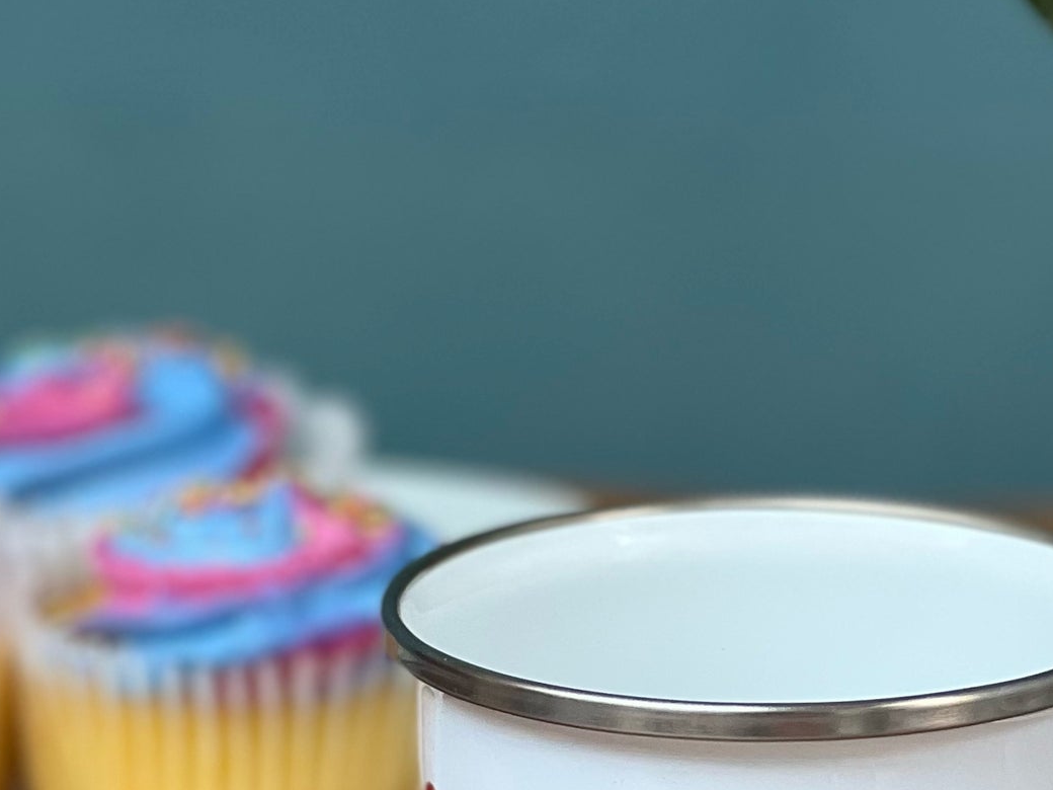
distance from the cupcake paper liner at (210, 763) to the cupcake at (125, 435) (meters): 0.110
the cupcake paper liner at (210, 763) z-depth (meters): 0.620
